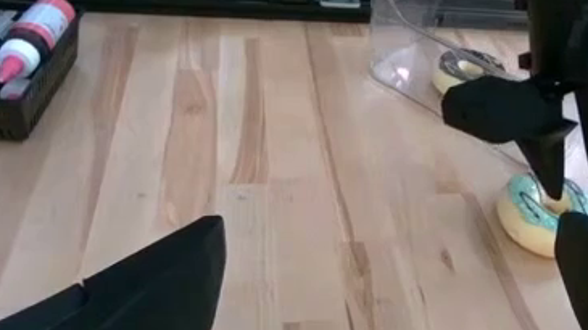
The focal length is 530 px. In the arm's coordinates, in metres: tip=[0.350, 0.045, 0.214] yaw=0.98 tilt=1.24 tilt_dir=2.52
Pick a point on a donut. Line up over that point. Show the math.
Donut: pixel (530, 211)
Where the gripper would land: below the image
Gap right in the image ≈ 0.145 m
Gap up in the image ≈ 0.219 m
Image right, in the arm's axes = (cos(yaw), sin(yaw)) = (cos(0.98), sin(0.98)) = (0.557, 0.830)
Image up, in the arm's axes = (-sin(yaw), cos(yaw)) = (-0.830, 0.557)
Move = gap right * image right + gap up * image up = 0.145 * (0.557, 0.830) + 0.219 * (-0.830, 0.557) = (-0.101, 0.242) m
Goal = tip + move = (0.350, 0.045) + (-0.101, 0.242) = (0.249, 0.287) m
Distance to move = sqrt((-0.101)^2 + 0.242^2) = 0.262 m
Lined up before moving (within 0.02 m)? 0.262 >= 0.02, so no
